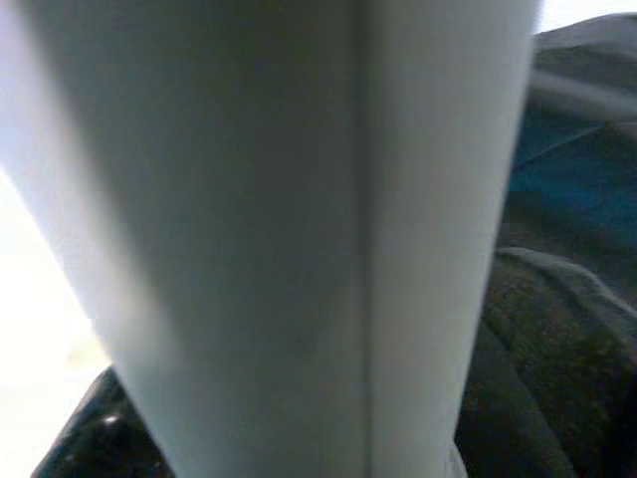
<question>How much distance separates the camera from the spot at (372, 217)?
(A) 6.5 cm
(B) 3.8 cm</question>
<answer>A</answer>
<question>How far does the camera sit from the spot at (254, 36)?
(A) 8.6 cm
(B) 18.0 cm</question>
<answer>A</answer>
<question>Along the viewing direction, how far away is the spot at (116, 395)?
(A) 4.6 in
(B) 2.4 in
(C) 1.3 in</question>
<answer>B</answer>
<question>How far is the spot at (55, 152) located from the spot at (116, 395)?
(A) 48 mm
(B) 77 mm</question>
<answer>A</answer>
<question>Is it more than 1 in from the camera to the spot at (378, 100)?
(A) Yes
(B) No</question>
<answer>A</answer>
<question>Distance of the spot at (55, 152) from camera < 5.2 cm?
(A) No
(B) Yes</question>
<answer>A</answer>
